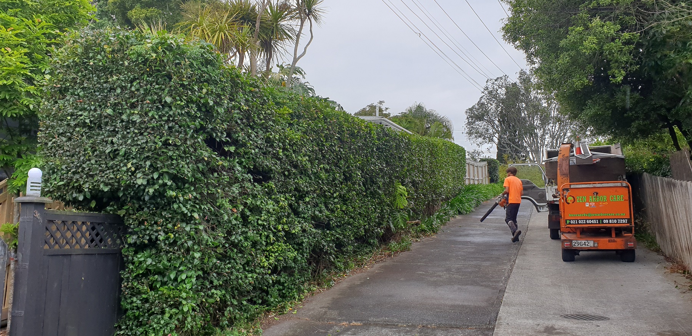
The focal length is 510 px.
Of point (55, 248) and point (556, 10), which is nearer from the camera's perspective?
point (55, 248)

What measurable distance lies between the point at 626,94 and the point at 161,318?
1055 centimetres

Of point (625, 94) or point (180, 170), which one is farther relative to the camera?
point (625, 94)

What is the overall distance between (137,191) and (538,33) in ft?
34.6

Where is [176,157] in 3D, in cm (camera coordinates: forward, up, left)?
(455, 9, 152)

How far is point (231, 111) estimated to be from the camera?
17.5 ft

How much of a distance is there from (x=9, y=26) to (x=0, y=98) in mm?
1237

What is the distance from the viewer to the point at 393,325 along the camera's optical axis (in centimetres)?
593

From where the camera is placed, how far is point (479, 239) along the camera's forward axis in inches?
499

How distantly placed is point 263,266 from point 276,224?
1.72 feet

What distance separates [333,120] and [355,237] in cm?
236

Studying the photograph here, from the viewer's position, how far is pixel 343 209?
8.22 m

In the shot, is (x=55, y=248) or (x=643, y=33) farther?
(x=643, y=33)

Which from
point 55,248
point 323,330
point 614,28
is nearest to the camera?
point 55,248

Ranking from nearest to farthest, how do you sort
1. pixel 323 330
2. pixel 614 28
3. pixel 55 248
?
1. pixel 55 248
2. pixel 323 330
3. pixel 614 28

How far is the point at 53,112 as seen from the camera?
4818 millimetres

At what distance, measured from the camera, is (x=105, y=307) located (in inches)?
183

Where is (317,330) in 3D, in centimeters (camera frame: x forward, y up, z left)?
(579, -184, 32)

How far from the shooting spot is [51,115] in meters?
4.83

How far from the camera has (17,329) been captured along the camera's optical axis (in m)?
3.75

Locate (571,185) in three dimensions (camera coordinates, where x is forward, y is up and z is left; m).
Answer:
(9.79, -0.33, -4.26)

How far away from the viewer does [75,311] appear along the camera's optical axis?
4305 mm

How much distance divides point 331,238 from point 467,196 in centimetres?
1308
